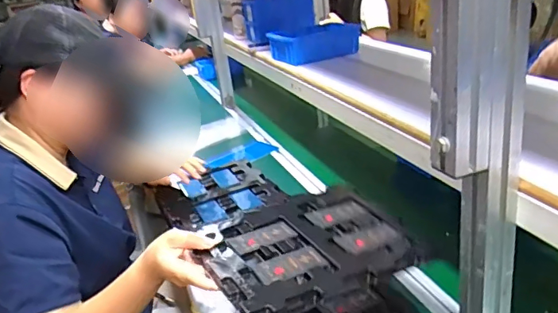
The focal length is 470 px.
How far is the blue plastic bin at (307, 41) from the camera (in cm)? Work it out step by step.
Edge pixels: (270, 49), (360, 35)
True size ≈ 22.5 cm
Apparent size = √((360 − 270)² + (49 − 35)²) = 91 px
Depth = focal length × true size / apparent size = 470 × 22.5 / 91 = 116.2 cm
